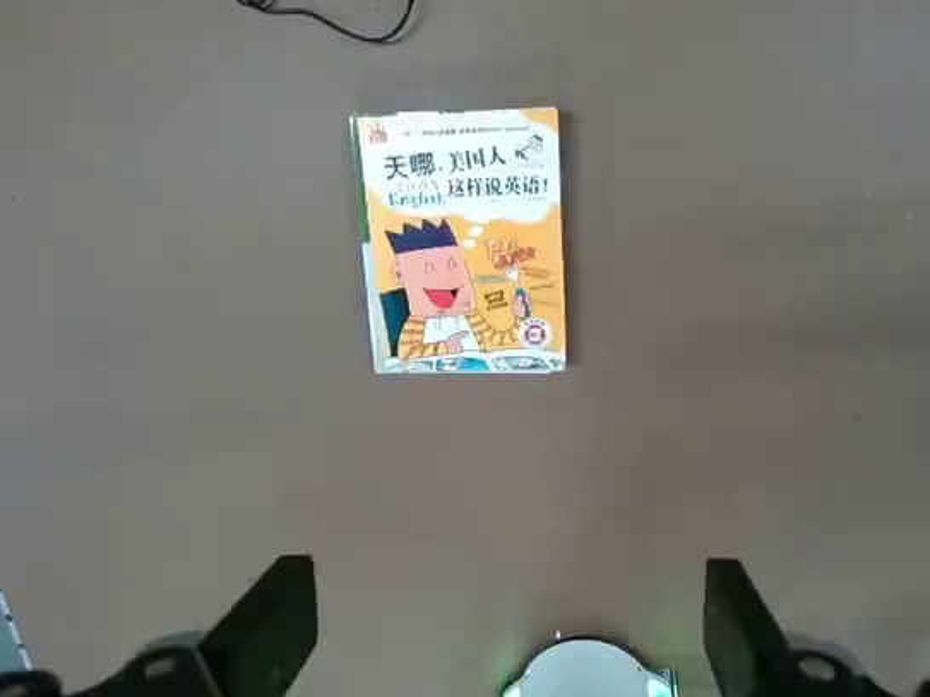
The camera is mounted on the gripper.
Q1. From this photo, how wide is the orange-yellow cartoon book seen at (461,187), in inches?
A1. 7.2

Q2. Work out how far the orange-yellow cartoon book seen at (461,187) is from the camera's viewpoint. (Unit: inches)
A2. 23.1

